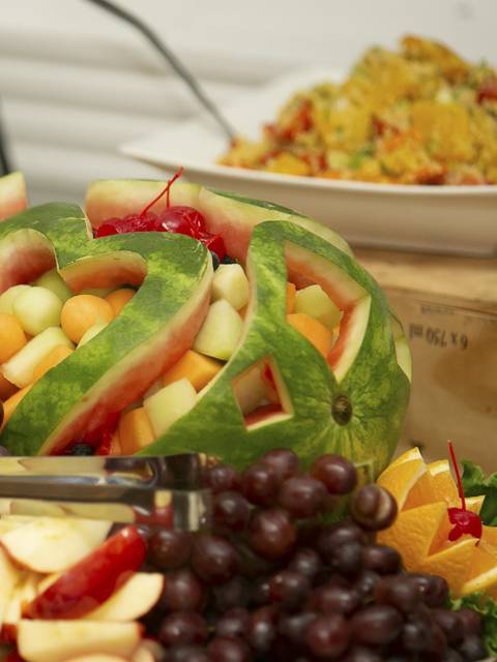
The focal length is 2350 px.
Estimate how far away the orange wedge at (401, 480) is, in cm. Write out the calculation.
Opposite edges: (418, 449), (383, 488)
Actual size: about 2.7 cm
Size in pixels = sqrt((418 - 383)^2 + (488 - 449)^2) = 52 px
Distance from the camera = focal length * actual size / size in pixels = 2350 * 2.7 / 52 = 122.0 cm
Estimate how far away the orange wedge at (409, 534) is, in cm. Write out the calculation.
Opposite edges: (384, 544), (444, 501)
Actual size: about 3.6 cm
Size in pixels = sqrt((444 - 384)^2 + (544 - 501)^2) = 74 px
Distance from the camera = focal length * actual size / size in pixels = 2350 * 3.6 / 74 = 114.3 cm
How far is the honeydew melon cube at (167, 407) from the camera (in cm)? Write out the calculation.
Opposite edges: (148, 421), (192, 384)
Actual size: about 2.8 cm
Size in pixels = sqrt((192 - 148)^2 + (421 - 384)^2) = 57 px
Distance from the camera = focal length * actual size / size in pixels = 2350 * 2.8 / 57 = 115.4 cm
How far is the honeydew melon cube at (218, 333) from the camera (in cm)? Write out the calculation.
Opposite edges: (228, 302), (205, 355)
Actual size: about 2.9 cm
Size in pixels = sqrt((228 - 205)^2 + (355 - 302)^2) = 58 px
Distance from the camera = focal length * actual size / size in pixels = 2350 * 2.9 / 58 = 117.5 cm
